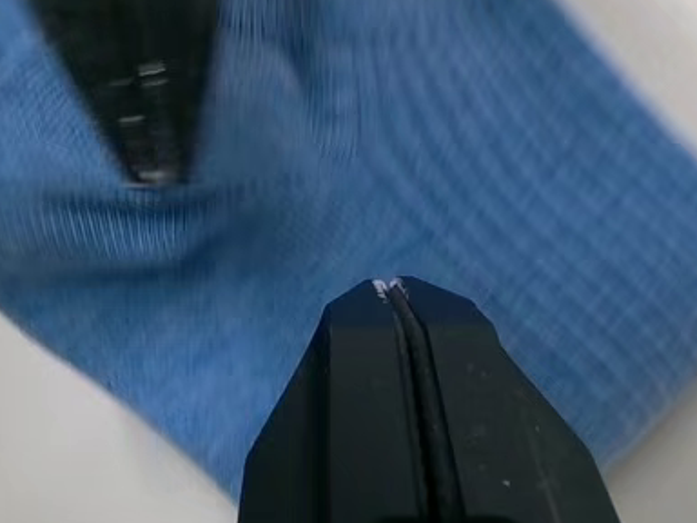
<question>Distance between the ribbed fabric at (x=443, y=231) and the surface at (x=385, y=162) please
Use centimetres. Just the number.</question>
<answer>1.5</answer>
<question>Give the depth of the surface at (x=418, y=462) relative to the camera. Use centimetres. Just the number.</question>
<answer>6.2</answer>
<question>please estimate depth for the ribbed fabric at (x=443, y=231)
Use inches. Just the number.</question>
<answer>4.6</answer>
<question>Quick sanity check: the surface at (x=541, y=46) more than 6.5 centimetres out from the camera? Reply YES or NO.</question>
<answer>YES</answer>
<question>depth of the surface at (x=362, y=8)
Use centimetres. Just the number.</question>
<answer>12.4</answer>
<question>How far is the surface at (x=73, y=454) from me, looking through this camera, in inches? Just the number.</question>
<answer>4.6</answer>
